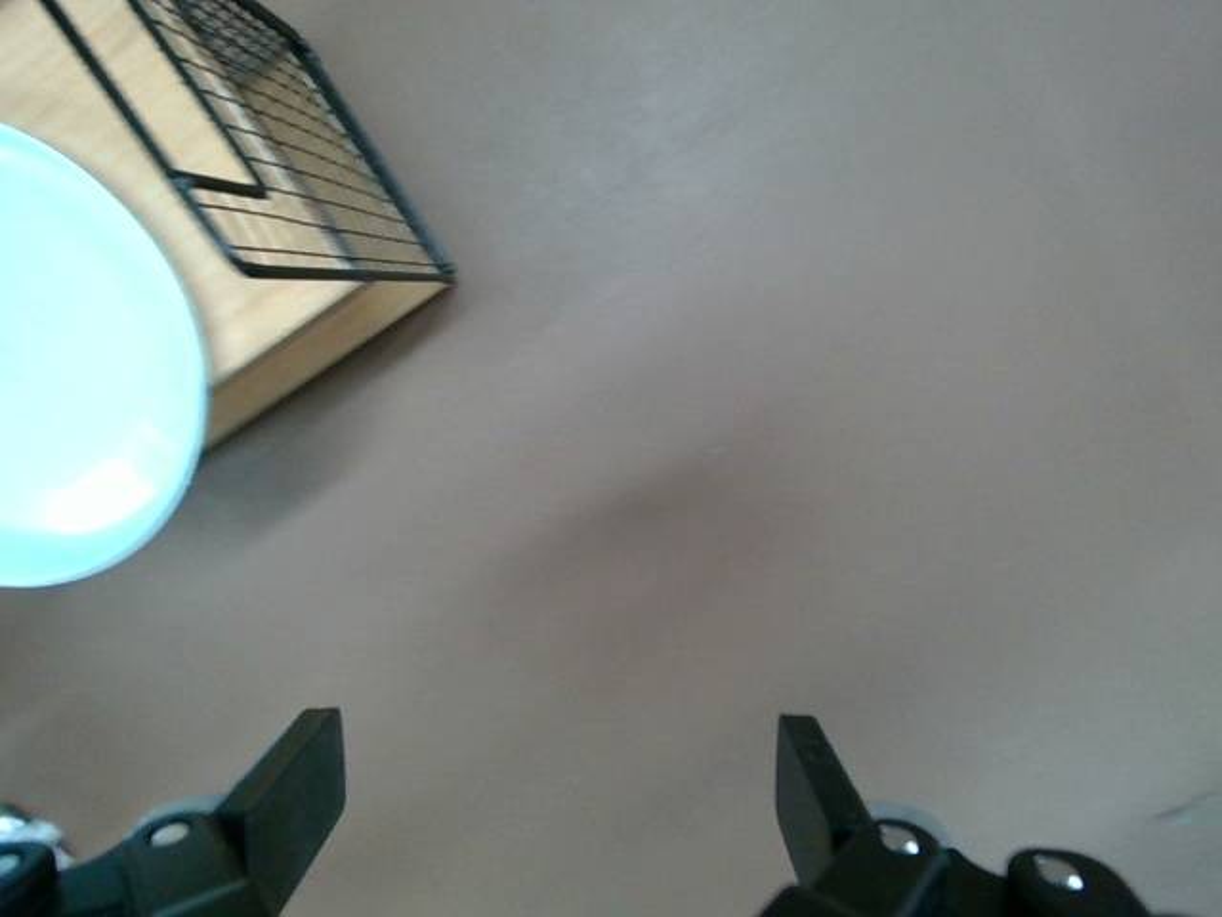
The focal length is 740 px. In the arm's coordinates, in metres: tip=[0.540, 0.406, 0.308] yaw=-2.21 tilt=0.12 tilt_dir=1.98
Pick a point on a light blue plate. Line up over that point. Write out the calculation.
Light blue plate: at (104, 377)
Going straight down, the gripper lands at: (624, 444)
Offset right in the image ≈ -0.209 m
Offset up in the image ≈ 0.064 m
Image right, in the arm's axes = (cos(yaw), sin(yaw)) = (cos(-2.21), sin(-2.21)) = (-0.597, -0.803)
Image up, in the arm's axes = (-sin(yaw), cos(yaw)) = (0.803, -0.597)
Move = offset right * image right + offset up * image up = -0.209 * (-0.597, -0.803) + 0.064 * (0.803, -0.597) = (0.176, 0.130) m
New position = tip + move = (0.540, 0.406) + (0.176, 0.130) = (0.716, 0.536) m
Distance to move = sqrt(0.176^2 + 0.130^2) = 0.219 m
Lined up to begin with (within 0.02 m)? 0.219 >= 0.02, so no
